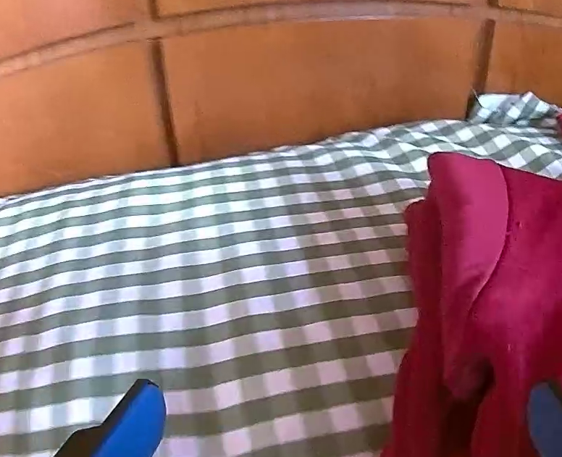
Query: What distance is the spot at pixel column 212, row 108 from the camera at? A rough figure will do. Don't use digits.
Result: forty-eight centimetres
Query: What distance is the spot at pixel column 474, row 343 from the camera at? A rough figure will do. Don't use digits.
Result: sixteen centimetres
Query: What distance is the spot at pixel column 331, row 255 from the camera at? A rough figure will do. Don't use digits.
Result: thirty-two centimetres
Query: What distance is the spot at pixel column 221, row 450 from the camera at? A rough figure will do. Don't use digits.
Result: twenty centimetres
